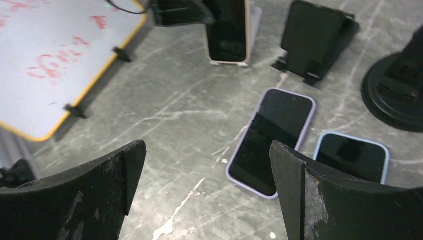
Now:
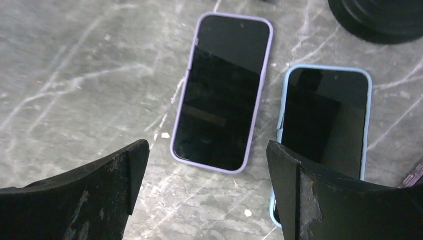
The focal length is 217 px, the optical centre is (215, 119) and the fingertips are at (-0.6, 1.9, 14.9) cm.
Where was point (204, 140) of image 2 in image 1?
[251, 169]
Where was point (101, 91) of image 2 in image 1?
[190, 123]
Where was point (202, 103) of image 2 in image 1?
[256, 144]
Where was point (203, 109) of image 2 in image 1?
[255, 148]
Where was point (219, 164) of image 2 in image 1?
[258, 189]
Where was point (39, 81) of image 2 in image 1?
[155, 109]
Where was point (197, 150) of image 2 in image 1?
[245, 175]
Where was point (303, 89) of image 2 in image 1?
[331, 151]
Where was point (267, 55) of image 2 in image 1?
[308, 121]
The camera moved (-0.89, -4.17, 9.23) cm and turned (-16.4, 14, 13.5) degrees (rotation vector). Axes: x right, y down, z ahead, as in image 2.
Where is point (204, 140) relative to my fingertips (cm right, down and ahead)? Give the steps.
Match in image 1: (251, 169)
Lens distortion: small
With the camera's turn undone = (251, 169) rotated by (16.4, -14, -13.5) degrees = (201, 103)
Parallax in y = 103 − 140 = -37 px
Pixels from centre = 103 − 119 = -16 px
Depth = (focal length × move down − pixels from centre × move ahead) / parallax = (217 × (-4.17) − (-16) × 9.23) / (-37) = (-904.89 − (-147.68)) / (-37) = -757.21 / (-37) = 20.5 cm
Right of the camera = (x − centre x) × depth / focal length = (204 − 215) × 20.5 / 217 = -1.0 cm
Down from the camera = (y − centre y) × depth / focal length = (140 − 119) × 20.5 / 217 = 2.0 cm
Offset = (right, down, depth) − fingertips = (-1.0, 2.0, 20.5) − (-0.6, 1.9, 14.9) = (-0.4, 0.1, 5.6) cm
Between the fingers? no
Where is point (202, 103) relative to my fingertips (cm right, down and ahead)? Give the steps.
Match in image 1: (256, 144)
Lens distortion: small
With the camera's turn undone = (256, 144) rotated by (16.4, -14, -13.5) degrees = (200, 78)
Parallax in y = 78 − 103 = -25 px
Pixels from centre = 78 − 119 = -41 px
Depth = (focal length × move down − pixels from centre × move ahead) / parallax = (217 × (-4.17) − (-41) × 9.23) / (-25) = (-904.89 − (-378.43)) / (-25) = -526.46 / (-25) = 21.1 cm
Right of the camera = (x − centre x) × depth / focal length = (202 − 215) × 21.1 / 217 = -1.3 cm
Down from the camera = (y − centre y) × depth / focal length = (103 − 119) × 21.1 / 217 = -1.6 cm
Offset = (right, down, depth) − fingertips = (-1.3, -1.6, 21.1) − (-0.6, 1.9, 14.9) = (-0.7, -3.5, 6.2) cm
Between the fingers? no
